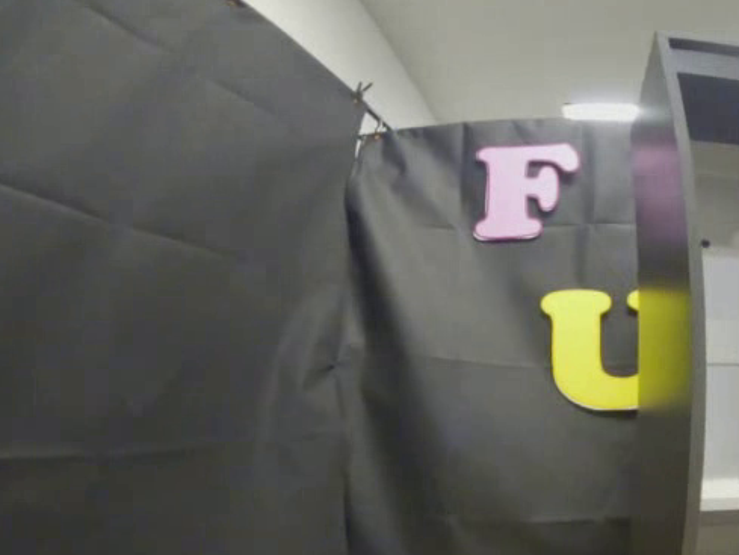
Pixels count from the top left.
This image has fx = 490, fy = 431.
distance camera to the spot at pixel (234, 226) (meters) = 0.97
measured distance the dark cabinet at (665, 327) to the spot at pixel (315, 271) (meters) = 0.84
camera-to-dark cabinet at (665, 327) distance (meters) = 0.50
distance from camera to the spot at pixel (315, 271) (meters) = 1.18
the spot at pixel (372, 378) → the spot at pixel (623, 132) length (meters) = 1.06
